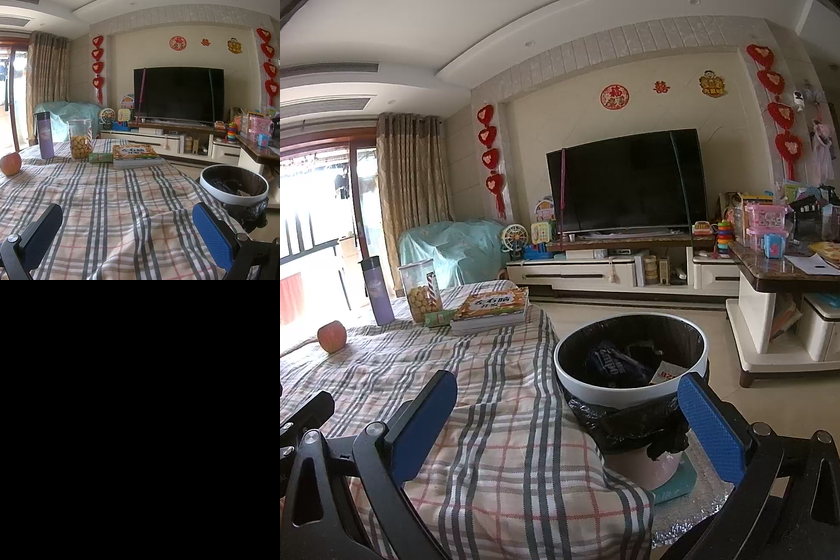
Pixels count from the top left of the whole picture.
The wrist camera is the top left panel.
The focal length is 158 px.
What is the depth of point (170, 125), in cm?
185.0
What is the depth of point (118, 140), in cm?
83.5
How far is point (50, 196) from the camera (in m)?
0.335
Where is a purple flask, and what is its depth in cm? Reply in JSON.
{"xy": [44, 135], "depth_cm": 57.9}
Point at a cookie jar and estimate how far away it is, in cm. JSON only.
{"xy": [79, 139], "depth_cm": 58.6}
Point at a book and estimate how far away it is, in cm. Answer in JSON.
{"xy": [137, 155], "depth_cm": 54.1}
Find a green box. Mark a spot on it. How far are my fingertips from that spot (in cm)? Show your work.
Where the fingertips would meet: pixel (127, 200), depth ≈ 13.1 cm
Green box: pixel (100, 158), depth ≈ 54.8 cm
Ahead = object depth - fingertip depth = 54.8 - 13.1 = 41.7 cm
Right of the fingertips ≈ -9.6 cm
Down from the fingertips ≈ -3.9 cm
Straight-line distance = √(ahead² + right² + down²) = √(41.7² + (-9.6)² + (-3.9)²) = 43.0 cm
